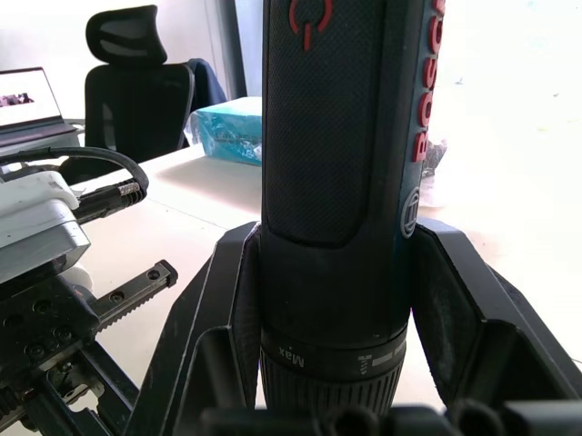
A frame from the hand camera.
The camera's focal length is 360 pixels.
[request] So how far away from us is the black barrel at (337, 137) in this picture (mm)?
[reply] 65mm
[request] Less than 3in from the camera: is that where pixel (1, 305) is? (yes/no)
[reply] no
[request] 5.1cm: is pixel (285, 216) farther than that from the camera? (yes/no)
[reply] yes
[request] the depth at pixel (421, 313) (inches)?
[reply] 3.0in
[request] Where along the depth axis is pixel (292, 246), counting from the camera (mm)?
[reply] 74mm
